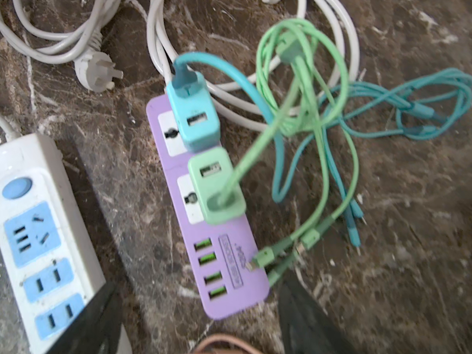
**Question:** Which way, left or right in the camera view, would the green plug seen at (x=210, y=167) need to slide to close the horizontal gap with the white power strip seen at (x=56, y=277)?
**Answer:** left

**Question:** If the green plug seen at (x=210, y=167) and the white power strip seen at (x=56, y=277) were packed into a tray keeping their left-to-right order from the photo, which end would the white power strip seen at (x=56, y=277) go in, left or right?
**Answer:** left

